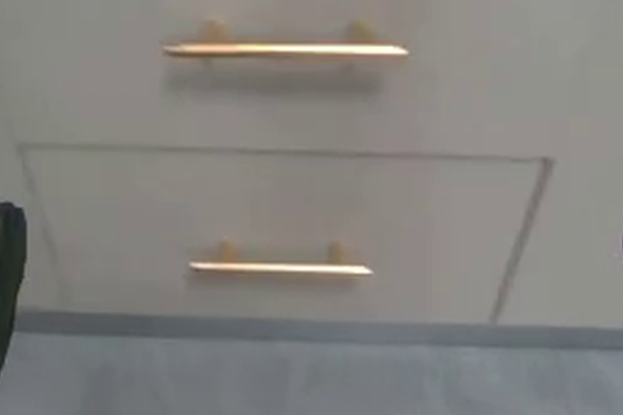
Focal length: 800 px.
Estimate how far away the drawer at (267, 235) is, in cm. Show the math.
True size ≈ 36.8 cm
Edges: (50, 229), (514, 242)
Size in the image = √((514 - 50)² + (242 - 229)²) = 464 px
Depth = focal length · true size / size in the image = 800 · 36.8 / 464 = 63.4 cm
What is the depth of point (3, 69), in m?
0.521
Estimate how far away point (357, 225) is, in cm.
62.0
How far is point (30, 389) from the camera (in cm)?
75.7
